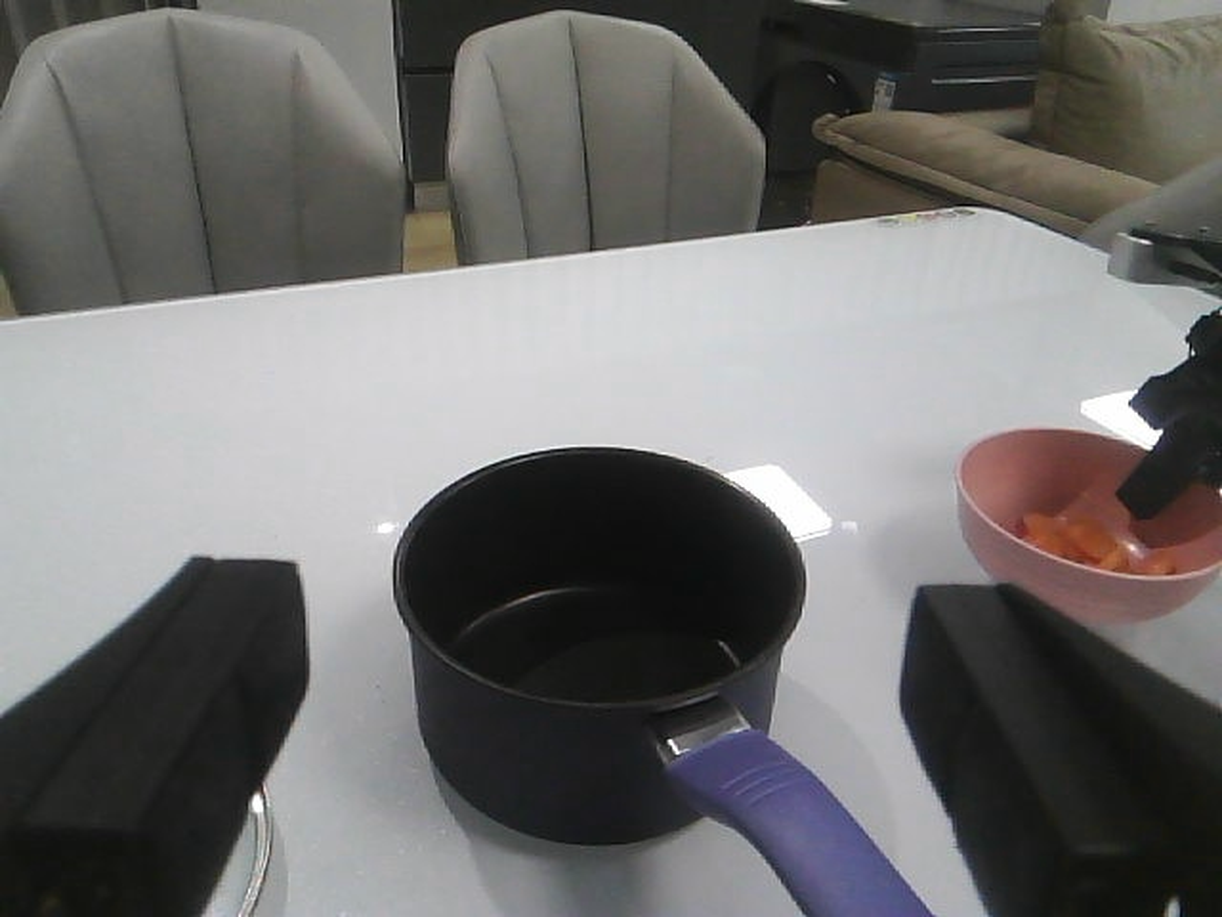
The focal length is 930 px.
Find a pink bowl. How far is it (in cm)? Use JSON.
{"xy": [1016, 472], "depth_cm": 52.1}
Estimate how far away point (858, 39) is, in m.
1.861
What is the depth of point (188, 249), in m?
1.155
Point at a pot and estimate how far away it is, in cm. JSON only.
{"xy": [600, 600], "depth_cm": 47.9}
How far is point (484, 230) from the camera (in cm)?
119.2
